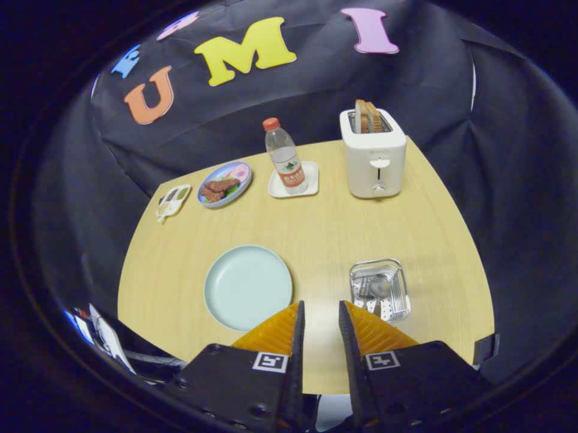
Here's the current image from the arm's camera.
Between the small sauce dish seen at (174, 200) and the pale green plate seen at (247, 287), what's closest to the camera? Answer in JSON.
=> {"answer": "pale green plate"}
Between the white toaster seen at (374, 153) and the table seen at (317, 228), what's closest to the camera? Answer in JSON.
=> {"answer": "white toaster"}
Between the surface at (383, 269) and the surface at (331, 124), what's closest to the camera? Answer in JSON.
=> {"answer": "surface at (383, 269)"}
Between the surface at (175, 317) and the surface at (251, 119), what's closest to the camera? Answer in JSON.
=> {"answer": "surface at (175, 317)"}
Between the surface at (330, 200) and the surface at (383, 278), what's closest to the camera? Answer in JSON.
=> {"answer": "surface at (383, 278)"}
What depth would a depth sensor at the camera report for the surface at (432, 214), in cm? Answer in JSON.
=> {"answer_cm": 33.7}
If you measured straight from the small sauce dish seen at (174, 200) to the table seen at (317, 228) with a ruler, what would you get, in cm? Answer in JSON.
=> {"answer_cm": 56.5}
